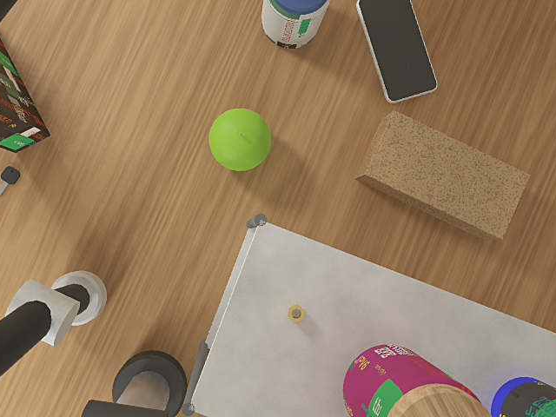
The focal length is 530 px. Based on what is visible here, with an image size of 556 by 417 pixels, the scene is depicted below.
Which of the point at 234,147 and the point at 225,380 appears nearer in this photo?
the point at 225,380

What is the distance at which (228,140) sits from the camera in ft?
2.15

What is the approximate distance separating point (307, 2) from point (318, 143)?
194mm

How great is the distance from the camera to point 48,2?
0.71 m

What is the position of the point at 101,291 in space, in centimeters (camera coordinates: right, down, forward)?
(-22.8, 10.7, 67.4)

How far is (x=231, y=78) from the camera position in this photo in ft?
2.40

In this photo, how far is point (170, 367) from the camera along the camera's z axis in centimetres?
67.3

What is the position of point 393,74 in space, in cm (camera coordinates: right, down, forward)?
(16.0, -18.6, 74.4)

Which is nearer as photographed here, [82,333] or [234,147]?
[234,147]

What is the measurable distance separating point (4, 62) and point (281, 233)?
0.46 m

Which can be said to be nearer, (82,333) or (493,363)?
(493,363)

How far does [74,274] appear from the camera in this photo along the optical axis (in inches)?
26.31

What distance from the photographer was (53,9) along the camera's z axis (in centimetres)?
71.5

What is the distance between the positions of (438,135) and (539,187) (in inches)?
7.37

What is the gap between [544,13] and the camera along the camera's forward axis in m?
0.78

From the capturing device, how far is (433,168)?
0.69 metres

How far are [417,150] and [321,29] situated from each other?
8.66 inches

